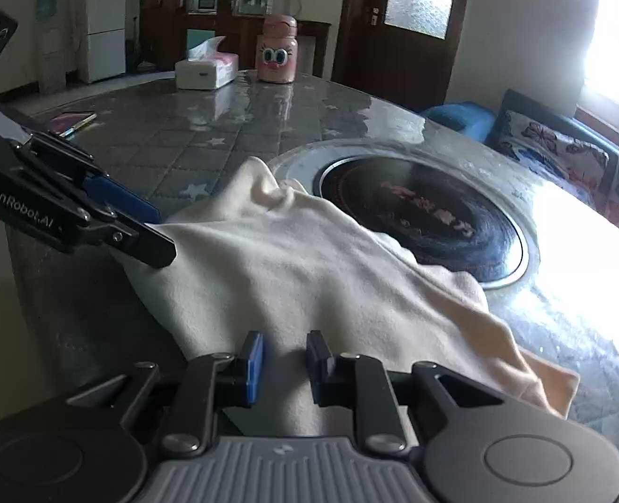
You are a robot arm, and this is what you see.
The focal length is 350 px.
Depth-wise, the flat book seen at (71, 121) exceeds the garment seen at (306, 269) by 20 cm.
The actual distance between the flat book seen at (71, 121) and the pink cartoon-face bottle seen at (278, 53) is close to 43 cm.
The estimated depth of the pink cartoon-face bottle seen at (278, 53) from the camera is 63 cm.
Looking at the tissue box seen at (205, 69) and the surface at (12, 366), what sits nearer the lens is the surface at (12, 366).
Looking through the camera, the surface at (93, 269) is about 21 cm away.
